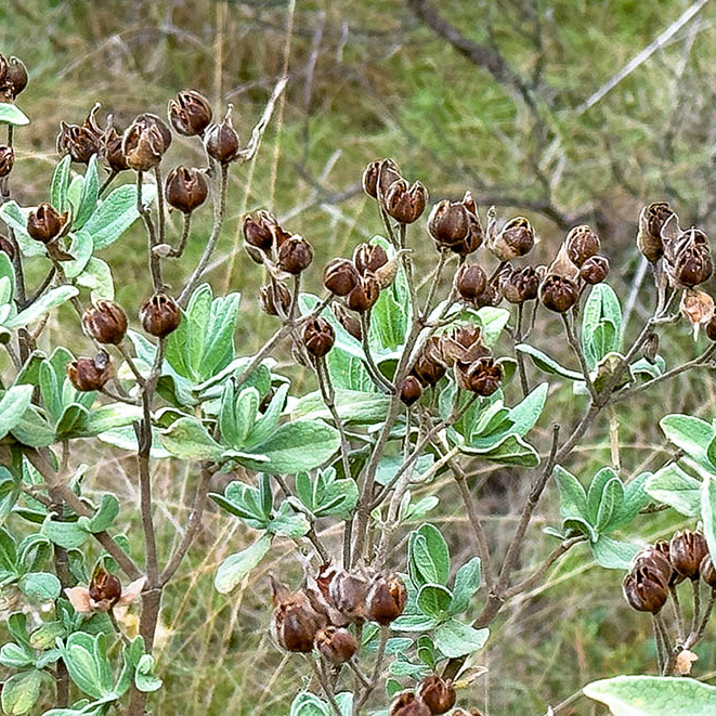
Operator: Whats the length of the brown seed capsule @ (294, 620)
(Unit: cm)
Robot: 1.5
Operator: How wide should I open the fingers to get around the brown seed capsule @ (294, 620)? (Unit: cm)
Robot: 0.9
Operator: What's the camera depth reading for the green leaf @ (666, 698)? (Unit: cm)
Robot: 33.6
